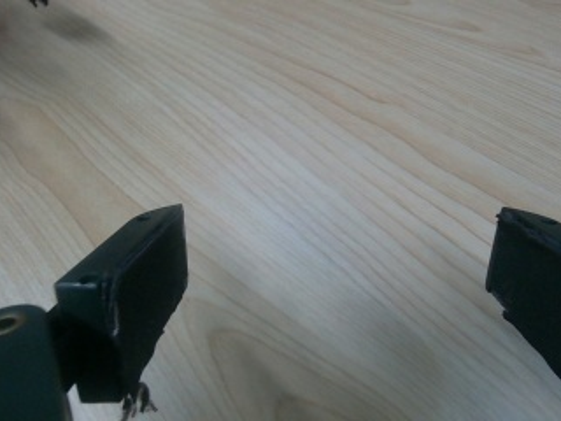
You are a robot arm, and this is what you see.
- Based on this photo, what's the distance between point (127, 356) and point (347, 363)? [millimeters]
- ~71 millimeters
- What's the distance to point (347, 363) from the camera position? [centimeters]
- ~11.7 centimeters
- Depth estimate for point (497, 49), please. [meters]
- ~0.211 meters
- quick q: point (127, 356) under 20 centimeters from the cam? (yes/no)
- yes
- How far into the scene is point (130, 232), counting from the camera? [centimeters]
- ~8.2 centimeters
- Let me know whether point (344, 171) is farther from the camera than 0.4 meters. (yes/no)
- no
